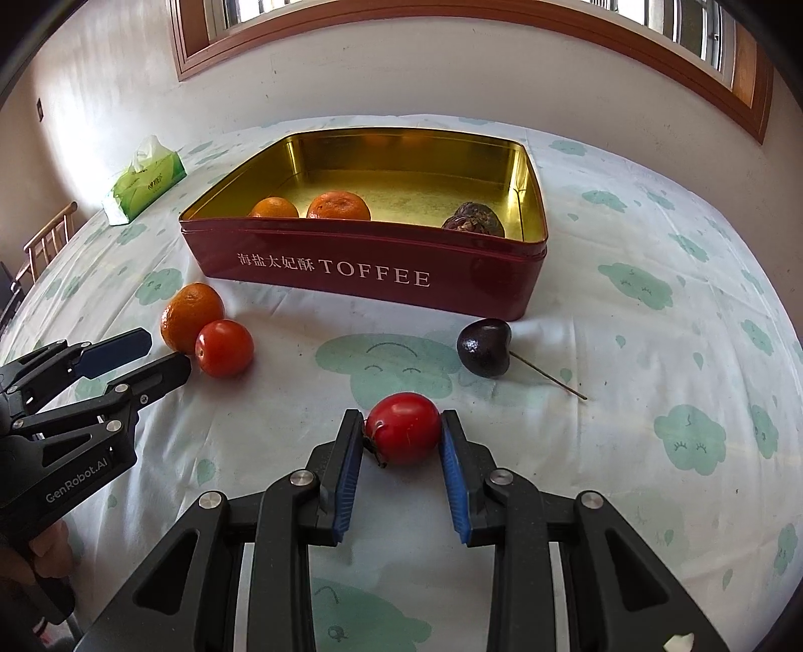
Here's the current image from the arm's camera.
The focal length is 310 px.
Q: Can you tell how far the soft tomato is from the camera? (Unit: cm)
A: 10.6 cm
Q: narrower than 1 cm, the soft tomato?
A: no
